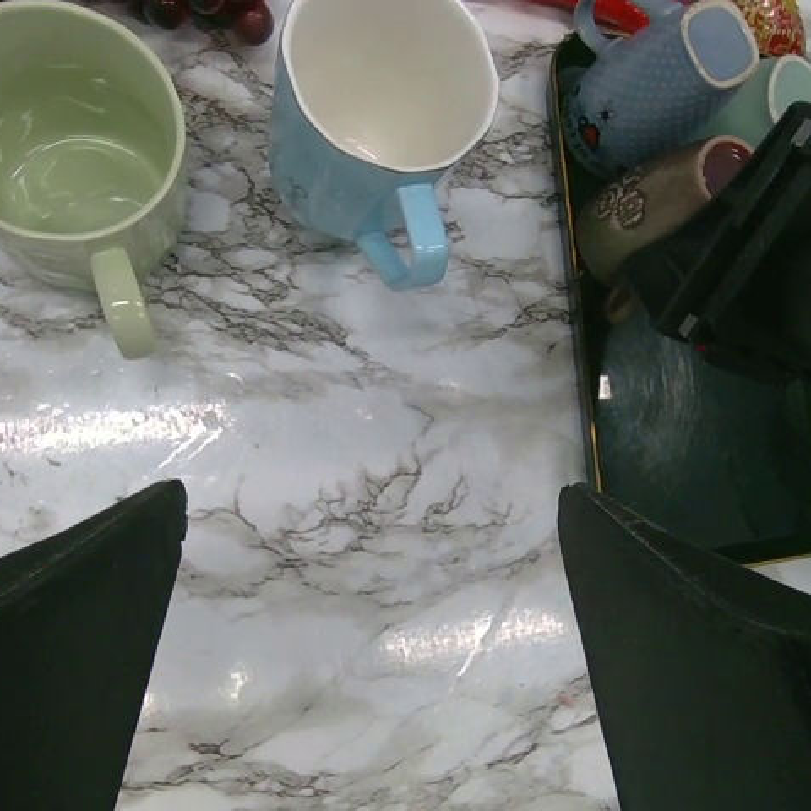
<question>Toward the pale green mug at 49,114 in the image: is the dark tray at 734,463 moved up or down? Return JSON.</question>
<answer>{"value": "up"}</answer>
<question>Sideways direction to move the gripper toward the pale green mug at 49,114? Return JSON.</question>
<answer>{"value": "left"}</answer>
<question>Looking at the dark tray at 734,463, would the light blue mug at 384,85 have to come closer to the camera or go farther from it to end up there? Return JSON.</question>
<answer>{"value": "farther"}</answer>
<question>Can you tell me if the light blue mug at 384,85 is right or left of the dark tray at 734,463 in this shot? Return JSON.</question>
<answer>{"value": "left"}</answer>
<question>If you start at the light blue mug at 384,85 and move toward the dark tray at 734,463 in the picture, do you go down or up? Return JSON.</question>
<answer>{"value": "down"}</answer>
